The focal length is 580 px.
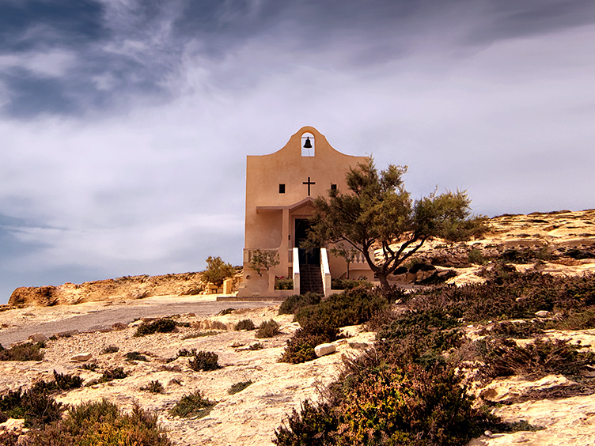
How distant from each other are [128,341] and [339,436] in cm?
1248

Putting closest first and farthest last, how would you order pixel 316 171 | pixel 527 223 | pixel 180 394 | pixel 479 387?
pixel 479 387
pixel 180 394
pixel 316 171
pixel 527 223

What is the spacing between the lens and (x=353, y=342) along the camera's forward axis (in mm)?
12528

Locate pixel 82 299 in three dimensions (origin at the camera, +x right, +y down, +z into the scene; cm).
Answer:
(-1564, 561, 4041)

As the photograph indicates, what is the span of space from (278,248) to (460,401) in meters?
26.0

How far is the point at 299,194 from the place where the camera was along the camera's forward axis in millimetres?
33029

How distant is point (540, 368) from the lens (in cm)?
817

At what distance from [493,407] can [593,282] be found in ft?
22.6

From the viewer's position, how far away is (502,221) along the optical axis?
43.3 metres

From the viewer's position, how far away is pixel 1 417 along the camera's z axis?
8357 millimetres

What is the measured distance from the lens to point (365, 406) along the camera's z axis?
6.69 meters

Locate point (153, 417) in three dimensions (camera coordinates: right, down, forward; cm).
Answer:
(-185, 245, 726)

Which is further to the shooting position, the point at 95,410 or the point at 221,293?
the point at 221,293

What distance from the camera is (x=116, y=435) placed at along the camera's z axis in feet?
19.9

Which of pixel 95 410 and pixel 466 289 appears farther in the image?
pixel 466 289

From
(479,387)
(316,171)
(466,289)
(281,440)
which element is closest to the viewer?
(281,440)

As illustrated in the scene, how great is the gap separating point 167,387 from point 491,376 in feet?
18.5

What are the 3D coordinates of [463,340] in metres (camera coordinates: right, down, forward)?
(2.62, 1.91, 10.31)

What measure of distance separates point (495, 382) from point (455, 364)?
59 centimetres

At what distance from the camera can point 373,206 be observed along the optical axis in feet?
75.7

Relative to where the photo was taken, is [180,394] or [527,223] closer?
[180,394]

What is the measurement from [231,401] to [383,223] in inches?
552

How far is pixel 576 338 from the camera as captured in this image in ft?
32.1
